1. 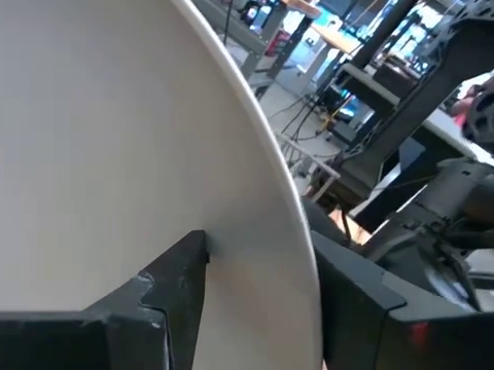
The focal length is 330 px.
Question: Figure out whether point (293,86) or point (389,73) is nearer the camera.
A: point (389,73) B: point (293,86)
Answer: A: point (389,73)

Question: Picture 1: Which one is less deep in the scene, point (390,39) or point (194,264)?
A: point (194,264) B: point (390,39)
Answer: A: point (194,264)

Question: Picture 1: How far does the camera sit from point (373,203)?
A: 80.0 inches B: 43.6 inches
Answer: B: 43.6 inches

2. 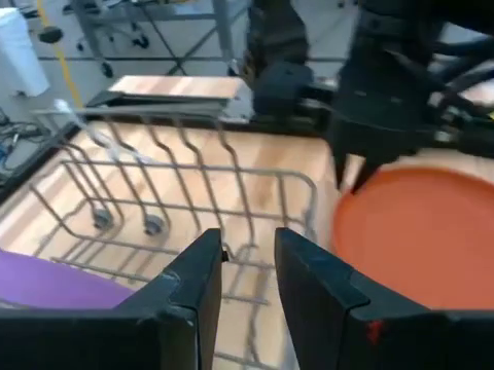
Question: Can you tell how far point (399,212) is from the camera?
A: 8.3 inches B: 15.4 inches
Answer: B: 15.4 inches

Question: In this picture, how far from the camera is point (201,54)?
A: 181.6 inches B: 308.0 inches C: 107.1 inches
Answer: C: 107.1 inches

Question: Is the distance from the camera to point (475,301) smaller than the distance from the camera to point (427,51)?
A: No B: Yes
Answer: A: No

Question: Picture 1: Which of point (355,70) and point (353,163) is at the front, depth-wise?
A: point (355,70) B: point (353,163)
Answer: B: point (353,163)

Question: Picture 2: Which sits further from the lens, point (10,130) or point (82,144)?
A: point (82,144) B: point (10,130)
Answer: B: point (10,130)

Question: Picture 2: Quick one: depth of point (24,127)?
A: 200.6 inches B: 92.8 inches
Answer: B: 92.8 inches

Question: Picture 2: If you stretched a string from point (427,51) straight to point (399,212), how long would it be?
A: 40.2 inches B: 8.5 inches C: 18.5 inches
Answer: B: 8.5 inches

